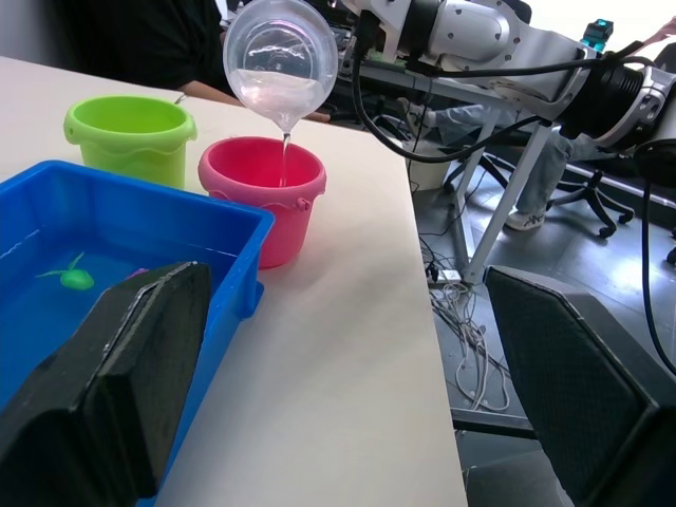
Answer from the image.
estimated depth of the cup near (282, 58): 31.8 cm
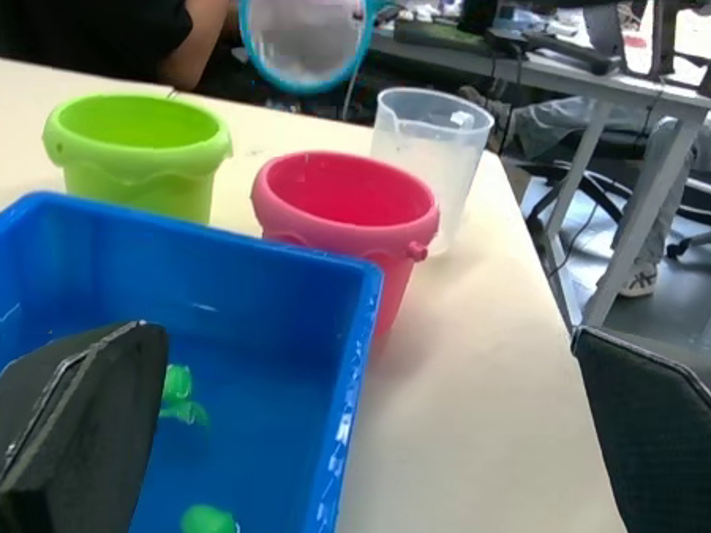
estimated depth of the person near (119, 0): 88.0 cm
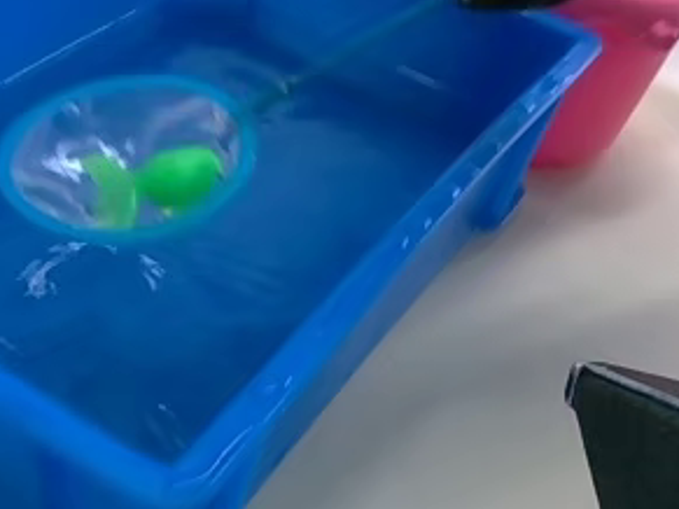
estimated depth of the spot at pixel (197, 262): 27.8 cm
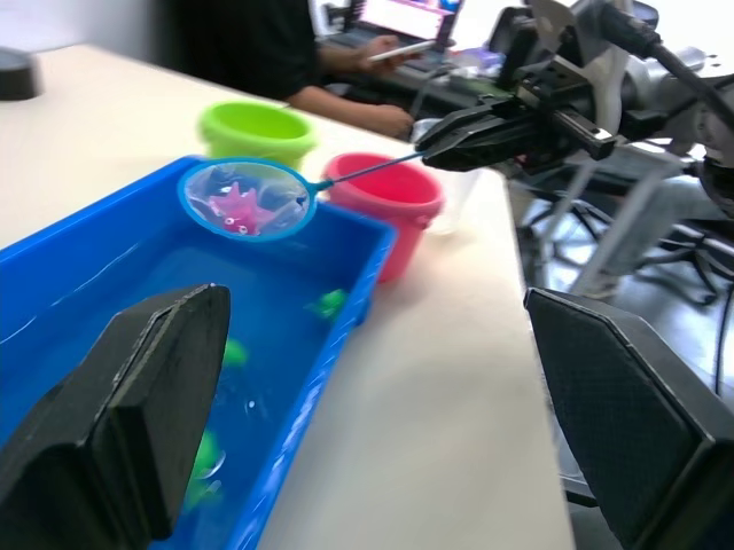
estimated depth of the spot at pixel (509, 151): 27.6 cm
